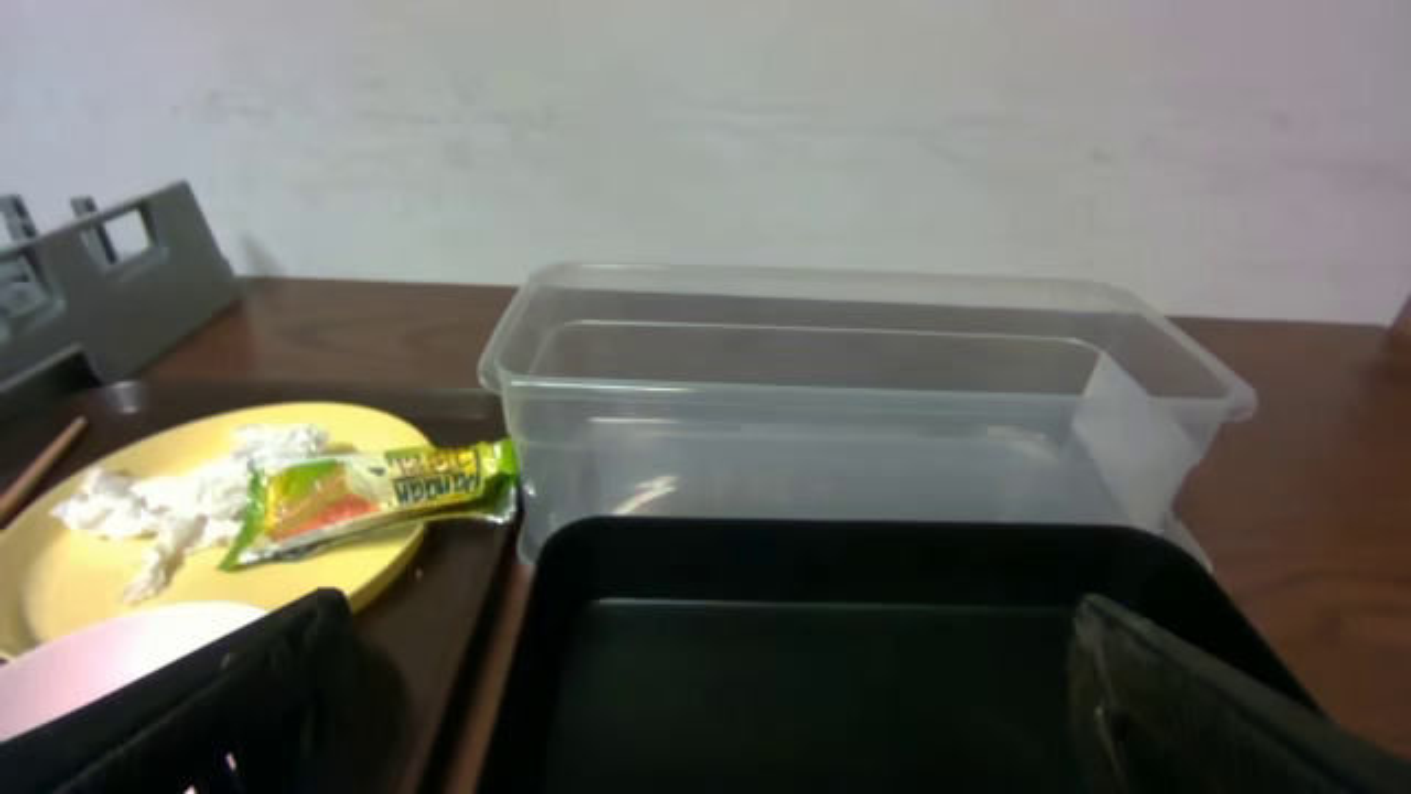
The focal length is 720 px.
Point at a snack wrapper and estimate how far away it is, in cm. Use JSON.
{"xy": [331, 497], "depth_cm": 32.8}
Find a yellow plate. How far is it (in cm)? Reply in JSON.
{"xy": [67, 572], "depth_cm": 31.8}
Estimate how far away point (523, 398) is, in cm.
28.0
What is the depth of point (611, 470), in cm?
30.7
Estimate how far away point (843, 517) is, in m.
0.32
